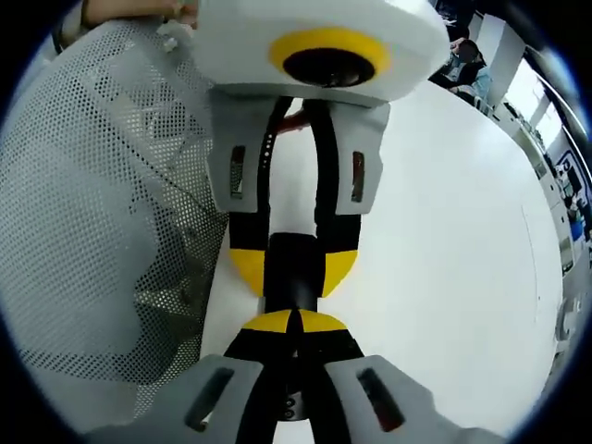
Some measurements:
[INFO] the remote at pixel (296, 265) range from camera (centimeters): 13.5
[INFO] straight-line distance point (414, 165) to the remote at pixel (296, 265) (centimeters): 20.4
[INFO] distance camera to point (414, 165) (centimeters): 21.3
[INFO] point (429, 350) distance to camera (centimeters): 12.0
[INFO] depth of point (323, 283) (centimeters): 12.6
